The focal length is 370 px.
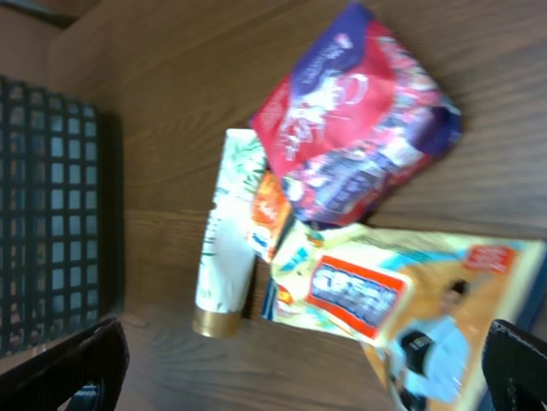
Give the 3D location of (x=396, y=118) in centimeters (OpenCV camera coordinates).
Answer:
(7.4, -5.3, 21.8)

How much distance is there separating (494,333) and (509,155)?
0.610ft

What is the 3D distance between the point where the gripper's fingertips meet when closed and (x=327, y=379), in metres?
0.269

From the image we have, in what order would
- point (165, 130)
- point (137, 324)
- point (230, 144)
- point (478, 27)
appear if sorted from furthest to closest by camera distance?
point (137, 324)
point (165, 130)
point (230, 144)
point (478, 27)

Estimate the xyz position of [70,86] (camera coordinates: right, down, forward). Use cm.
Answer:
(-41.2, -24.3, 78.1)

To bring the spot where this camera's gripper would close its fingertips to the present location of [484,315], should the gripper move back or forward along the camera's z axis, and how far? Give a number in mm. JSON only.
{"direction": "forward", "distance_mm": 92}

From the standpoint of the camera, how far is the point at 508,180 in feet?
0.752

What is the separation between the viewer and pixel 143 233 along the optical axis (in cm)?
56.6

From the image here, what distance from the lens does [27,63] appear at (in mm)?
892

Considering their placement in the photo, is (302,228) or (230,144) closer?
(302,228)

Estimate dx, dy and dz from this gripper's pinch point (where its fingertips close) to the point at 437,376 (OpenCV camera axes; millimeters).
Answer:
(80, 57, 96)

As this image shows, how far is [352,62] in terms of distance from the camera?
239 mm

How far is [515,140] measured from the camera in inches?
8.92

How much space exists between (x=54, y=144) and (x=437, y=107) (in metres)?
0.512

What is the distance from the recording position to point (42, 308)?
51.0cm

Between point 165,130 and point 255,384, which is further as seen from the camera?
point 165,130

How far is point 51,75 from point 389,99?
882mm

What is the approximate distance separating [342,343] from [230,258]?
0.133m

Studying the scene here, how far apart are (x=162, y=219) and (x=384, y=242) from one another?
13.97 inches

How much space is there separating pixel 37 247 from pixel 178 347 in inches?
8.93

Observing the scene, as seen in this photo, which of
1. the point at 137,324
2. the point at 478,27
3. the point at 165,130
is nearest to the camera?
the point at 478,27

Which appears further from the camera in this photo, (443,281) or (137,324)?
(137,324)

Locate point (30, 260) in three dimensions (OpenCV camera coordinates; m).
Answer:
(-0.313, 0.071, 0.501)

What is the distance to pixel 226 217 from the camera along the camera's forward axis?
0.361m

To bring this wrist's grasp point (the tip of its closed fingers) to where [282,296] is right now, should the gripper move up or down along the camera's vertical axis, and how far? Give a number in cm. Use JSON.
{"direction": "down", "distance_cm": 4.1}

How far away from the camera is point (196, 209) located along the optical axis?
1.547 ft

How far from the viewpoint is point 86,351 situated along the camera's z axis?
0.267ft
